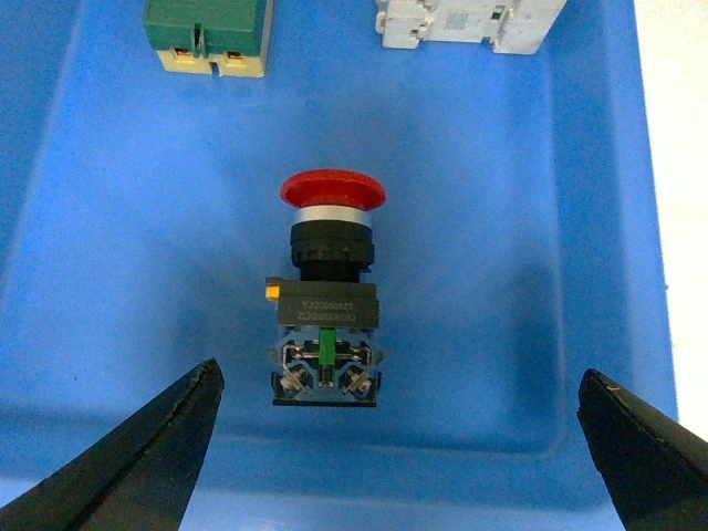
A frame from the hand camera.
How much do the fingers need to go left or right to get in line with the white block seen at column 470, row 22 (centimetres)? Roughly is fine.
Looks like 4 centimetres right.

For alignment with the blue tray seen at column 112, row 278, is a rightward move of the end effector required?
no

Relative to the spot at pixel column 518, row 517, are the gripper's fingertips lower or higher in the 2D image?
In the 2D image, the gripper's fingertips appear higher than the spot at pixel column 518, row 517.

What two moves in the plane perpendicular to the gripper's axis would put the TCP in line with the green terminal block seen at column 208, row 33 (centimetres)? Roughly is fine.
Shift 6 centimetres left and 6 centimetres up.

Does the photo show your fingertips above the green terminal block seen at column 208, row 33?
No.

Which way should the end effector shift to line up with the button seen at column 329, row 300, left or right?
For the button seen at column 329, row 300, it's left.

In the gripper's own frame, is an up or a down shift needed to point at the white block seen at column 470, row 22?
Move the gripper up.

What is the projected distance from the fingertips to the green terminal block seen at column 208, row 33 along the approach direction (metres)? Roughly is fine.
Roughly 0.12 metres ahead of the tips.

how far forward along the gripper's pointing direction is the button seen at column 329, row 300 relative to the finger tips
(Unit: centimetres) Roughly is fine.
Looks like 4 centimetres.

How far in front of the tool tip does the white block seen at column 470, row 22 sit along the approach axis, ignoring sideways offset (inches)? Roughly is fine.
Something like 6 inches.

